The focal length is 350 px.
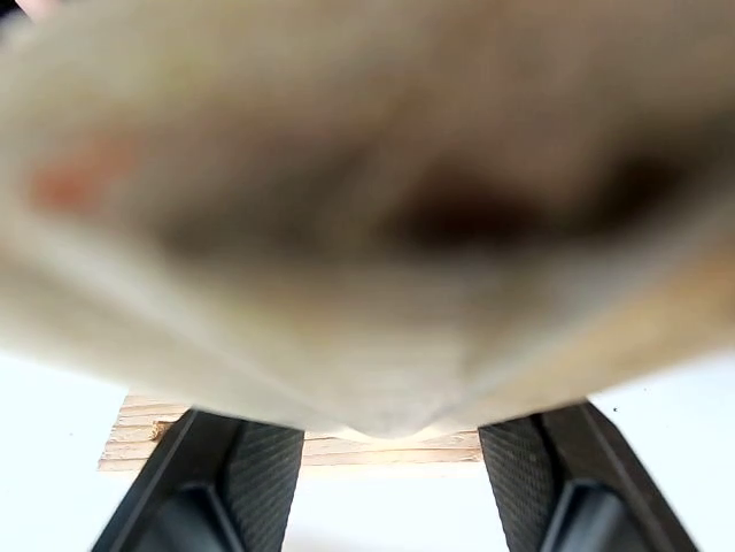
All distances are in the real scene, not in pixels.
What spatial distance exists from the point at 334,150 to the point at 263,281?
0.028 meters

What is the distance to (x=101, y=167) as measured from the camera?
0.070m

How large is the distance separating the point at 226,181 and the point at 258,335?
30mm

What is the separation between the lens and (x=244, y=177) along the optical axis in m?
0.067

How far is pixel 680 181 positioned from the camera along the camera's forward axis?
64 mm

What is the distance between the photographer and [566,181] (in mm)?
65

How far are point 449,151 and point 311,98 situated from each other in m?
0.027

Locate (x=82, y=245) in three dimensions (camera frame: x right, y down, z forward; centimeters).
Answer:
(-6.2, -1.1, 7.3)

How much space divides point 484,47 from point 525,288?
1.68 inches

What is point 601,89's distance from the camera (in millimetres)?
63

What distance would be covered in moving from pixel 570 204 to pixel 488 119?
0.071 ft

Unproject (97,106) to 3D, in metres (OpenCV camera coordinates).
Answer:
(-0.055, -0.037, 0.067)

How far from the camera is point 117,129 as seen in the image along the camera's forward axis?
68 mm

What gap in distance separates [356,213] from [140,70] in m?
0.048

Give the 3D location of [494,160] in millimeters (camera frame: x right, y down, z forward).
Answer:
(21, -26, 65)

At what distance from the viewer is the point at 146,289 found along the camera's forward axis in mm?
72

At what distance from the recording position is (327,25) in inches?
2.40

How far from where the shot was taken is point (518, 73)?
0.062 meters
